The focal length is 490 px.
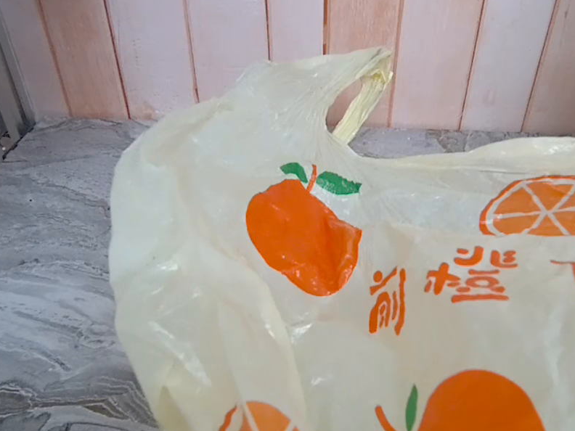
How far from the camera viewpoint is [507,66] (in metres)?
0.445

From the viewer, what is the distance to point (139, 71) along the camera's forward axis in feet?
1.557

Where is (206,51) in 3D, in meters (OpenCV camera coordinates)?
(-0.070, -0.138, 0.460)

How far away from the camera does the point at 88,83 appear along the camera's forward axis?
1.585ft

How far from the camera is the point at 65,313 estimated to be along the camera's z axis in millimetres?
339

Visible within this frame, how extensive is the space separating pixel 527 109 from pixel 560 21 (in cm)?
7.9

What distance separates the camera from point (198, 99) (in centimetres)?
48.4

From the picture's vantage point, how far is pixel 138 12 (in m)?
0.447

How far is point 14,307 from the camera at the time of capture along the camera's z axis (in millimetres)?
346

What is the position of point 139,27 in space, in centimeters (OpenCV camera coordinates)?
(-12.6, -15.3, 45.4)

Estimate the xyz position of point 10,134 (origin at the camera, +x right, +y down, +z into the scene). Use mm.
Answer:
(-250, -69, 490)

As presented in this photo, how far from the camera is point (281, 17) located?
0.439m

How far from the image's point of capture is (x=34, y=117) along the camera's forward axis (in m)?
0.502

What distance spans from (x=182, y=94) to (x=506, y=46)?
306mm
